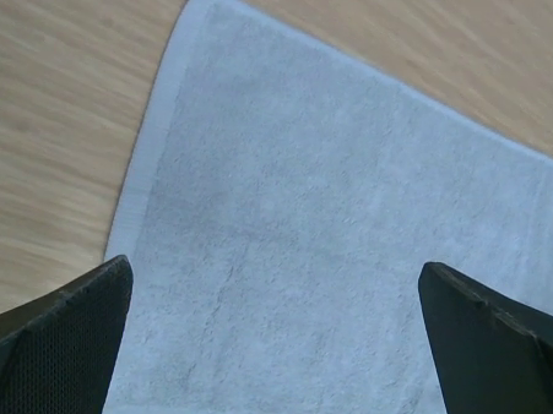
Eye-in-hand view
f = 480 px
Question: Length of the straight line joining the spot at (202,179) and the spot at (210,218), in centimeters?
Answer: Best guess: 2.4 cm.

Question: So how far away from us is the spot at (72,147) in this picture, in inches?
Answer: Roughly 10.0 in.

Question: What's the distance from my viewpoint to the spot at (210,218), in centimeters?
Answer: It's 29.0 cm away.

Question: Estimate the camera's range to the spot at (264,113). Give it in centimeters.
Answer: Roughly 30.1 cm from the viewpoint.

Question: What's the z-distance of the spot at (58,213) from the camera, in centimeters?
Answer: Around 25.4 cm.

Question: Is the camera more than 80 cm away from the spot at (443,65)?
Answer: Nope

